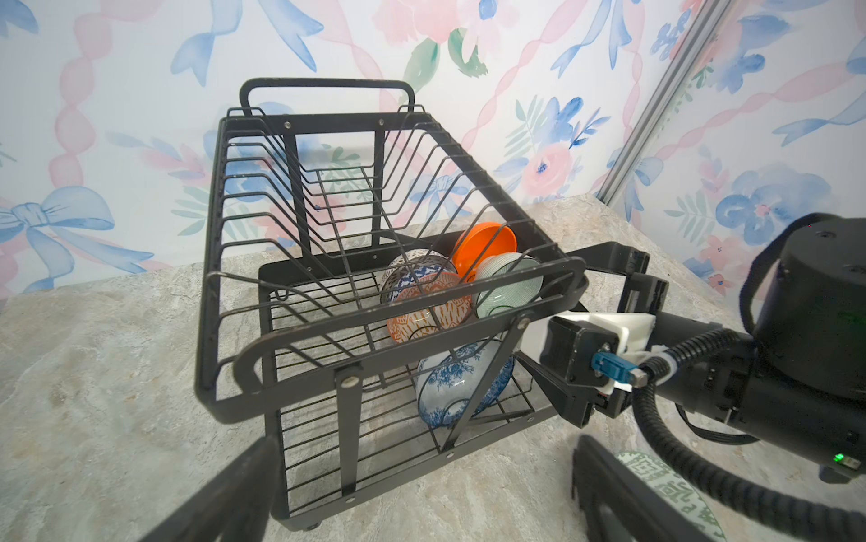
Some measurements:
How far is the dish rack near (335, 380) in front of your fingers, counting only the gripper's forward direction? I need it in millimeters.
about 40 mm
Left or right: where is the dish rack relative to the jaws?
left
